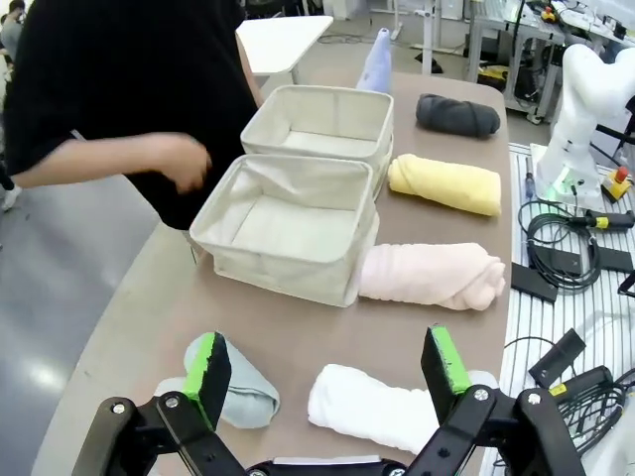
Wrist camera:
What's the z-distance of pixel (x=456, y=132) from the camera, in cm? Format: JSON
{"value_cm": 81.4}

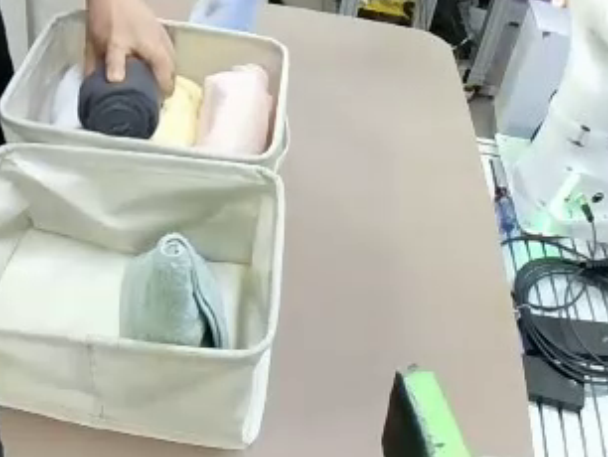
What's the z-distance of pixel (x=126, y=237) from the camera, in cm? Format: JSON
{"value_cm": 69.7}

